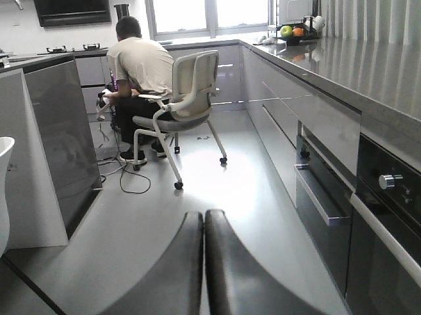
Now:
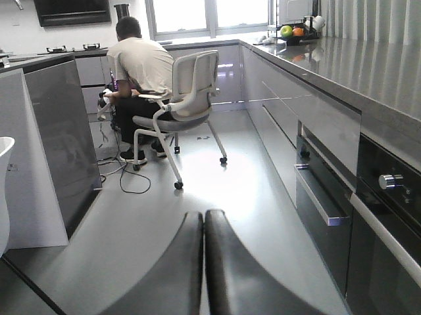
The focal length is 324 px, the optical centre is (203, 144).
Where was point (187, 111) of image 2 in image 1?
[187, 111]
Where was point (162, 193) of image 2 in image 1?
[162, 193]
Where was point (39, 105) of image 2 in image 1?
[39, 105]
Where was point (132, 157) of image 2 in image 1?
[132, 157]
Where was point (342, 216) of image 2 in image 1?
[342, 216]
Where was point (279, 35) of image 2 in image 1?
[279, 35]
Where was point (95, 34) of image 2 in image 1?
[95, 34]
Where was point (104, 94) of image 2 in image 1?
[104, 94]
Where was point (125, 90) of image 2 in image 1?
[125, 90]
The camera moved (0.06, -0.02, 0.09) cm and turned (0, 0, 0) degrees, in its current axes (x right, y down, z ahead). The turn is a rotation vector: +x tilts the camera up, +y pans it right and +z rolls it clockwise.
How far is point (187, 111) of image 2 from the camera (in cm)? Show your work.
Match in image 1: (187, 111)
Lens distortion: small
Corrected for the turn = (187, 111) rotated by (0, 0, 0) degrees = (187, 111)
Disparity in x = 187 - 187 = 0 px, too small to triangulate
Estimated depth ~ 211.4 cm
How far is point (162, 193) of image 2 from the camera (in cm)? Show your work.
Match in image 1: (162, 193)
Lens distortion: small
Corrected for the turn = (162, 193) rotated by (0, 0, 0) degrees = (162, 193)
Disparity in x = 162 - 162 = 0 px, too small to triangulate
Estimated depth ~ 212.8 cm
